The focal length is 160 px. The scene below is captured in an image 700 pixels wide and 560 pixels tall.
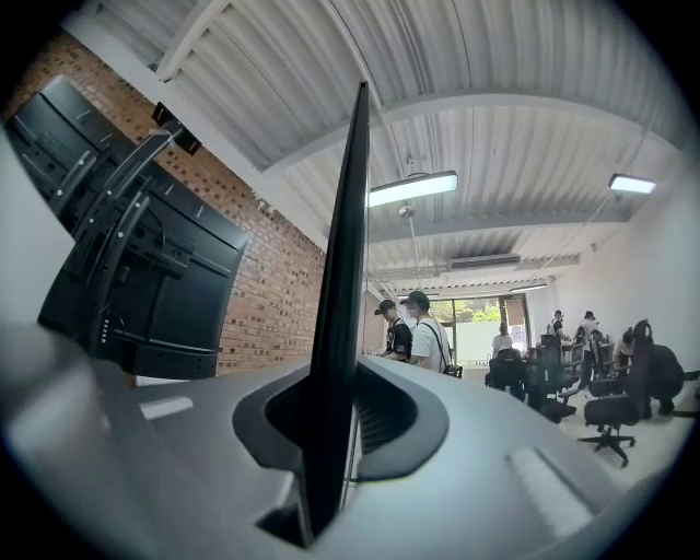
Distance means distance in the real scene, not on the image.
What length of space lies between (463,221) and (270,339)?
2.558m

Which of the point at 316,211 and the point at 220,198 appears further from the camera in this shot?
the point at 316,211

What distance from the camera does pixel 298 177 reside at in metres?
1.566

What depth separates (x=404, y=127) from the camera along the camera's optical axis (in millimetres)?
1017

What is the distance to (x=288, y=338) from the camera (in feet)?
4.939

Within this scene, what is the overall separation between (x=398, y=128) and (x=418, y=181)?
0.486 meters

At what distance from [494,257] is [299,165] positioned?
119.24 inches

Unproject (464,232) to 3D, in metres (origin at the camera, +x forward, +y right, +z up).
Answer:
(1.828, 1.445, 0.558)

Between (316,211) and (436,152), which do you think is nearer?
(436,152)

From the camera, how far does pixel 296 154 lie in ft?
3.789

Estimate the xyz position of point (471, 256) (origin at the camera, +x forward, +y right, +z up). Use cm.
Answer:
(261.7, 221.5, 36.0)

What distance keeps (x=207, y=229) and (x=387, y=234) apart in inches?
82.31

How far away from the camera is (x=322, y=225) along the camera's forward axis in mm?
2240

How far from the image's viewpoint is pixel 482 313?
11.157ft

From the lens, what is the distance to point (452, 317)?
3.699 m

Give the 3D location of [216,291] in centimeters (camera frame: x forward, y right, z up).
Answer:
(52.4, -51.1, -5.8)

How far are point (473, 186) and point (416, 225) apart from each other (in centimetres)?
85.8

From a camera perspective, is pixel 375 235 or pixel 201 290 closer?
pixel 201 290

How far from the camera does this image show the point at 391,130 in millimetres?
1046

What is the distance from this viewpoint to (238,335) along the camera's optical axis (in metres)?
1.078

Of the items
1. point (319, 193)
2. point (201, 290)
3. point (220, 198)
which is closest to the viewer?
point (201, 290)

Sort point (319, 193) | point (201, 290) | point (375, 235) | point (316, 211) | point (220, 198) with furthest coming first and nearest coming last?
point (375, 235), point (316, 211), point (319, 193), point (220, 198), point (201, 290)

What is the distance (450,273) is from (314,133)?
280.5 centimetres
